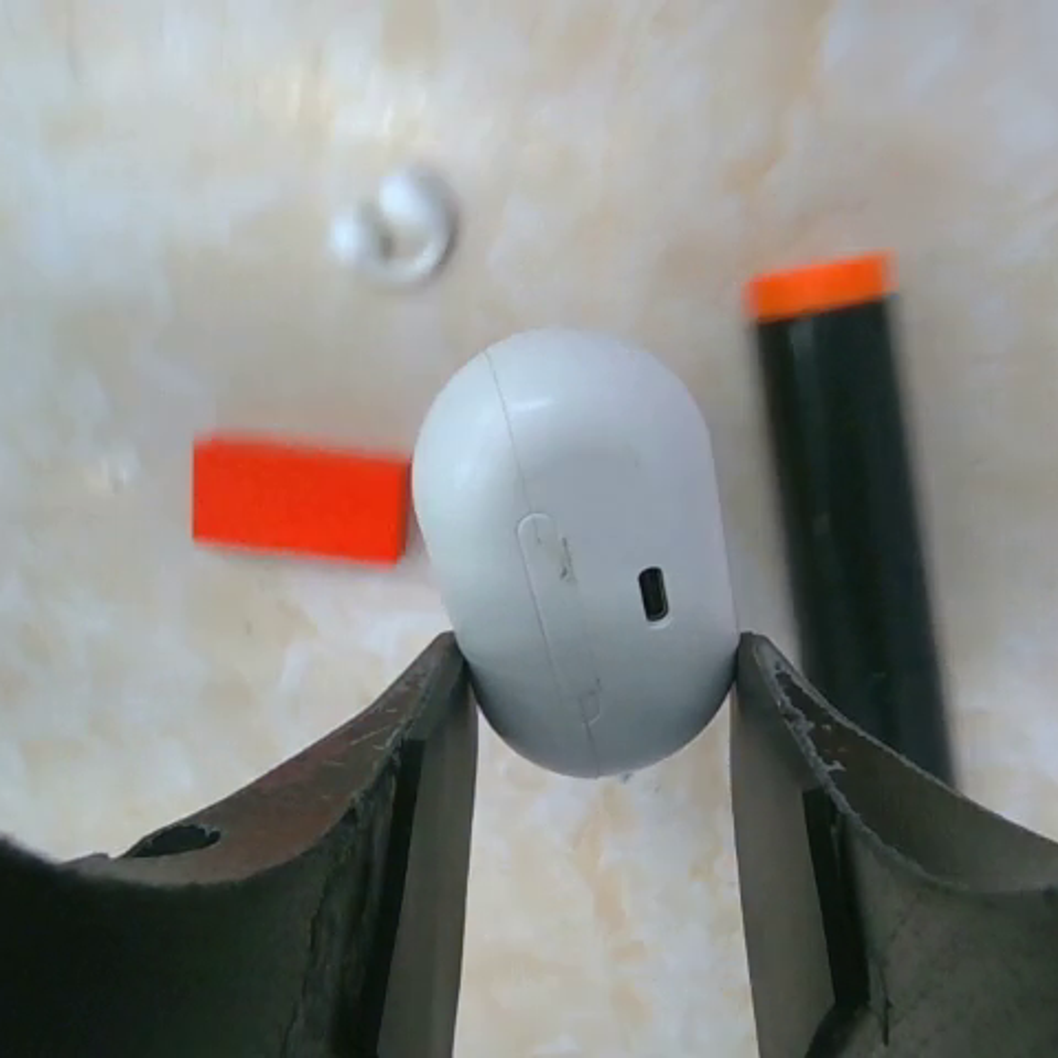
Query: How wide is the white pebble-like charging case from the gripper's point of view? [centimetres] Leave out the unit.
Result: 3.9
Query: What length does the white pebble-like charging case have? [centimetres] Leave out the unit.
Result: 6.3
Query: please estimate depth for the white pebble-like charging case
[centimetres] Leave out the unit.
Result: 12.1
